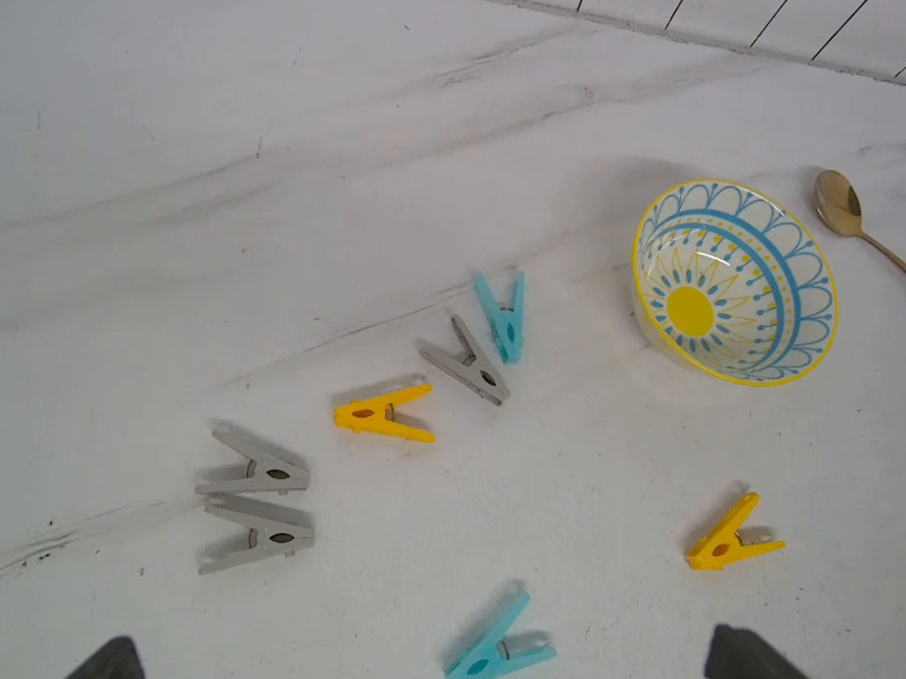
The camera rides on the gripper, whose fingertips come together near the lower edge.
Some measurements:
Is the yellow plastic clothespin at (x=719, y=550) positioned less than 10 cm from the arm's fingertips? Answer yes or no.
No
The gripper needs to line up with the teal-blue plastic clothespin at (x=486, y=660); what side-to-side move does that take? Measure in cm. Use signs: + is right.
3.7
What is the depth value of the teal-blue plastic clothespin at (x=486, y=660)? Measure in cm.
28.4
Find how much the teal-blue plastic clothespin at (x=486, y=660) is above or below the end effector axis, per the wrist camera. Measure in cm. Positive means down.
17.6
